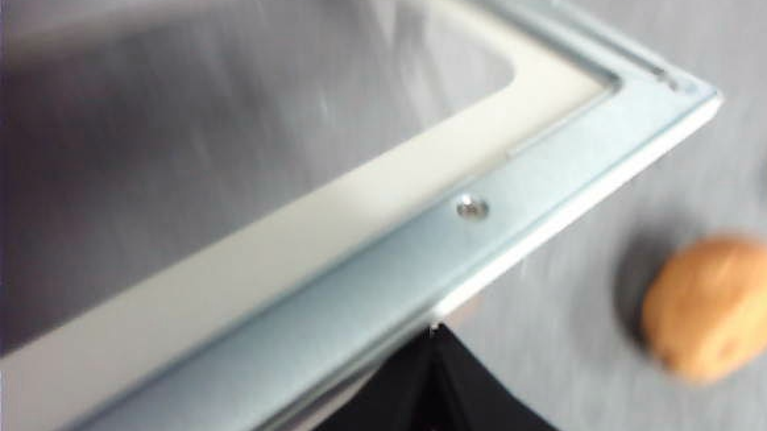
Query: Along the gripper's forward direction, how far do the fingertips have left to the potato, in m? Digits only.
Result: 0.137
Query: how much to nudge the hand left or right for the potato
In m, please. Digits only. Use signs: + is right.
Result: +0.136
